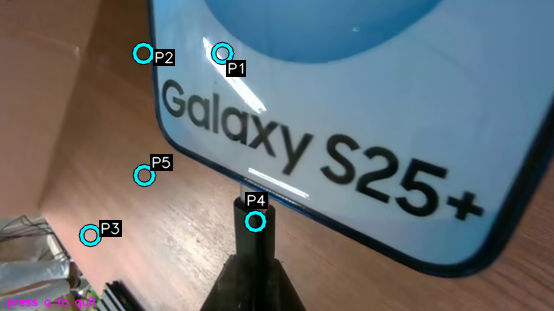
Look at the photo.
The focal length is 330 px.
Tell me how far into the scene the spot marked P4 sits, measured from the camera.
87 mm.
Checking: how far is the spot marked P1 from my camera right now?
63 mm.
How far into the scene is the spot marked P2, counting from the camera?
578 mm.
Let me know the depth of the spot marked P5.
540 mm.
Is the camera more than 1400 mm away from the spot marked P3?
No.
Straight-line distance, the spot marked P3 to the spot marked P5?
197 mm.
